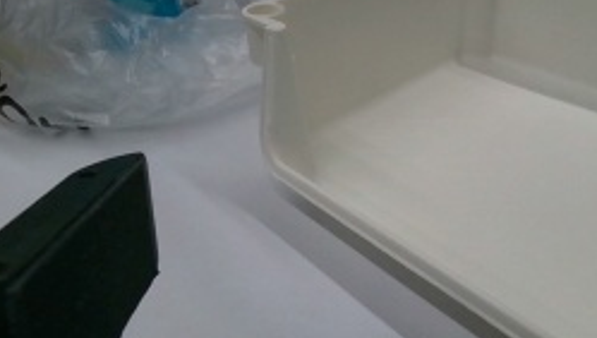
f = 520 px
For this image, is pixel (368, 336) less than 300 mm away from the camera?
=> Yes.
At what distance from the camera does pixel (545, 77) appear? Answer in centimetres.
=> I'd say 31.0 cm.
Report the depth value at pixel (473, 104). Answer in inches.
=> Its depth is about 11.9 in.
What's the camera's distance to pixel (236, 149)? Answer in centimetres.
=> About 28.7 cm.
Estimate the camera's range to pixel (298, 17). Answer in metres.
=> The camera is 0.249 m from pixel (298, 17).
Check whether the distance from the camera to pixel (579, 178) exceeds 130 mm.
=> Yes.
